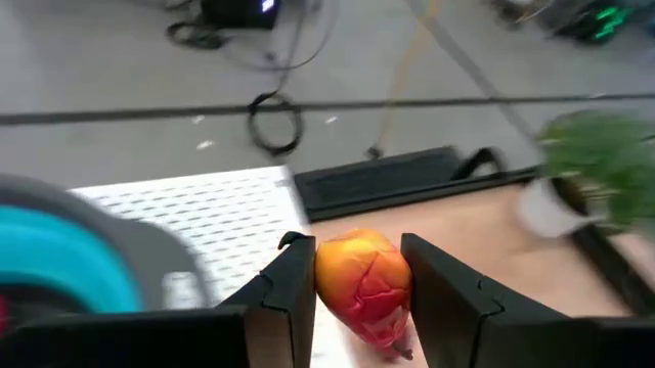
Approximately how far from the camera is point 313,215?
45.1 cm

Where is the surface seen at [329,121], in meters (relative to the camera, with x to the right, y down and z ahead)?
(-0.006, -0.382, 1.914)

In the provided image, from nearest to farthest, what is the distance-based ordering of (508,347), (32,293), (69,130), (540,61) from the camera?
(508,347) < (32,293) < (69,130) < (540,61)

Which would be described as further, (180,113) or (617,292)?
(180,113)

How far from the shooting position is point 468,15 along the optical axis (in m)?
3.579

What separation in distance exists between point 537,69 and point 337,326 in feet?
12.530

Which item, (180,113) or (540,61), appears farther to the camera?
(540,61)

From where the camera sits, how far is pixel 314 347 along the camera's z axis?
23.5 cm

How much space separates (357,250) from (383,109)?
2.127 m

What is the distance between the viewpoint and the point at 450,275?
7.5cm

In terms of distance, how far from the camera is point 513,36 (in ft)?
11.718

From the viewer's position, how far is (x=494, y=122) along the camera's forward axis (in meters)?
2.421

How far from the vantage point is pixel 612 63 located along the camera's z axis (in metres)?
3.816

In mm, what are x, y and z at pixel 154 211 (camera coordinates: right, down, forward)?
(-140, 19, 261)

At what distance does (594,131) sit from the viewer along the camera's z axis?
1.374 feet

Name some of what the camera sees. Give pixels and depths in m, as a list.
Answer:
- red-orange fruit (363, 284): 0.089 m

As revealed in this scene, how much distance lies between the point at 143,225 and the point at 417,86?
2496 mm

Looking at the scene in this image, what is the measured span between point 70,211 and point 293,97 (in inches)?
73.56
